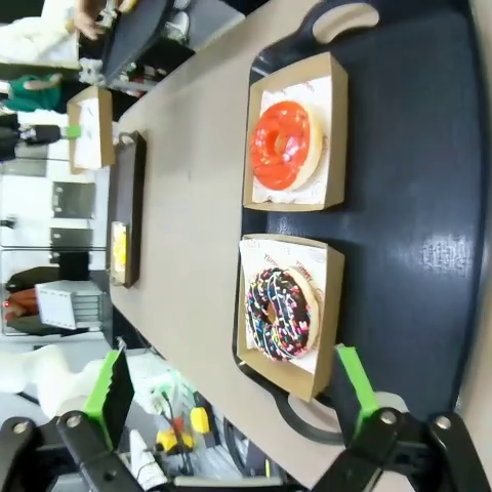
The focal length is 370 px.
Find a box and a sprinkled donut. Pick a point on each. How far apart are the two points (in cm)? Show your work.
Box: at (316, 67), depth ≈ 31.6 cm
Sprinkled donut: at (281, 312), depth ≈ 34.7 cm
Difference across the image ≈ 23.5 cm
Depth difference = 34.7 - 31.6 = 3.1 cm
Distance = √(difference across the image² + depth difference²) = √(23.5² + 3.1²) = 23.7 cm
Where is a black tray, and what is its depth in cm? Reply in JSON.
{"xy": [409, 228], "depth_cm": 26.6}
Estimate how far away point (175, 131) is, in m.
0.692
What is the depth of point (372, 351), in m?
0.295
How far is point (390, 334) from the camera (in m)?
0.280
